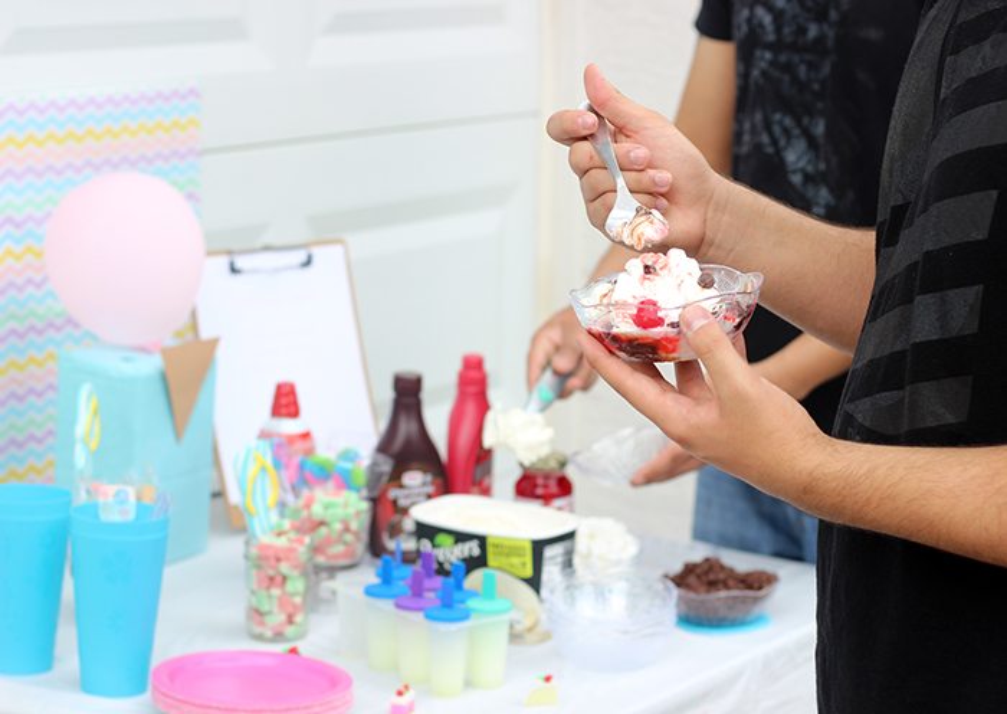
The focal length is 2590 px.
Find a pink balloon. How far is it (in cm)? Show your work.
Position in the image: (125, 256)
Edges: (104, 176), (148, 343)
Span in pixels = √((148 − 104)² + (343 − 176)²) = 173 px
Actual span ≈ 16.5 cm
Depth = focal length × actual span / span in pixels = 2590 × 16.5 / 173 = 247.0 cm
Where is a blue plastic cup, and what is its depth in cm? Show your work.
Position in the image: (115, 598)
Edges: (114, 696), (137, 504)
Span in pixels = √((137 − 114)² + (696 − 504)²) = 193 px
Actual span ≈ 16.3 cm
Depth = focal length × actual span / span in pixels = 2590 × 16.3 / 193 = 218.7 cm
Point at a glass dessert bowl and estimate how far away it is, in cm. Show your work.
Position in the image: (663, 320)
Edges: (584, 328), (757, 300)
Span in pixels = √((757 − 584)² + (328 − 300)²) = 175 px
Actual span ≈ 13.2 cm
Depth = focal length × actual span / span in pixels = 2590 × 13.2 / 175 = 195.4 cm
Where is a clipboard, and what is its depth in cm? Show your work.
Position in the image: (285, 347)
Edges: (242, 523), (276, 249)
Span in pixels = √((276 − 242)² + (523 − 249)²) = 276 px
Actual span ≈ 29.1 cm
Depth = focal length × actual span / span in pixels = 2590 × 29.1 / 276 = 273.1 cm
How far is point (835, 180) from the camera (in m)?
2.622
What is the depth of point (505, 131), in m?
3.293
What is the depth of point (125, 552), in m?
2.168
